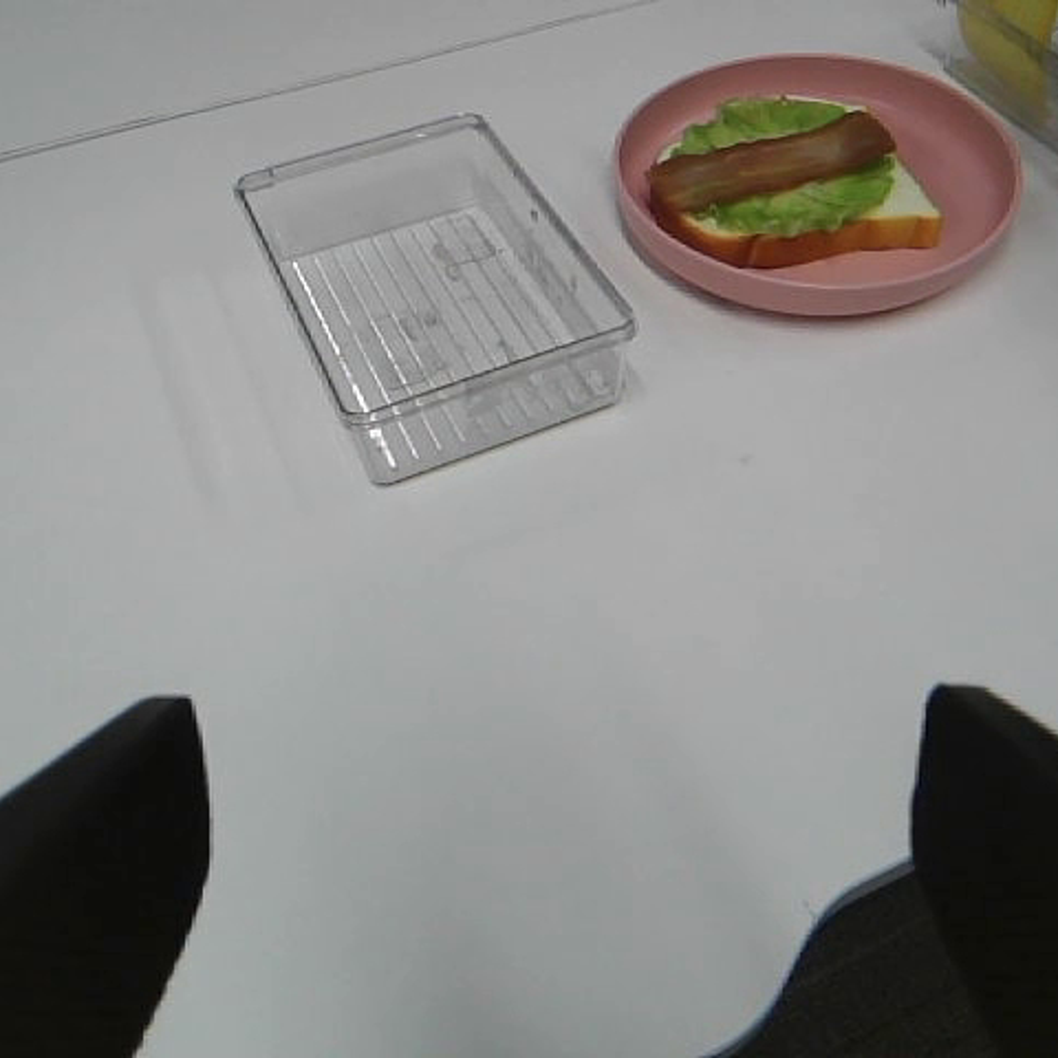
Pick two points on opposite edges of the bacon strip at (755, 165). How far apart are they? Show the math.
Actual span ≈ 12.8 cm
Edge pixels: (653, 191), (889, 132)
Span in pixels = √((889 − 653)² + (191 − 132)²) = 243 px
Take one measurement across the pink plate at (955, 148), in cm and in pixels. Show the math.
Actual span ≈ 20.3 cm
Edge pixels: (618, 185), (1019, 185)
Span in pixels = 1019 − 618 = 401 px
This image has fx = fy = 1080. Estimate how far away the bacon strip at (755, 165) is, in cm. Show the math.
Distance from the camera = focal length × actual span / span in pixels = 1080 × 12.8 / 243 = 56.9 cm
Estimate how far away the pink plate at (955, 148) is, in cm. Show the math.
Distance from the camera = focal length × actual span / span in pixels = 1080 × 20.3 / 401 = 54.7 cm
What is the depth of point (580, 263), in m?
0.498
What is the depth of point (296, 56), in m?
0.718
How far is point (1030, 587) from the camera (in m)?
0.430
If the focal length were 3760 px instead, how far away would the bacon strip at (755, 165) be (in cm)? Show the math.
Distance from the camera = focal length × actual span / span in pixels = 3760 × 12.8 / 243 = 198.1 cm
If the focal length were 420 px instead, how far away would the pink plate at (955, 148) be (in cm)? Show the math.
Distance from the camera = focal length × actual span / span in pixels = 420 × 20.3 / 401 = 21.3 cm
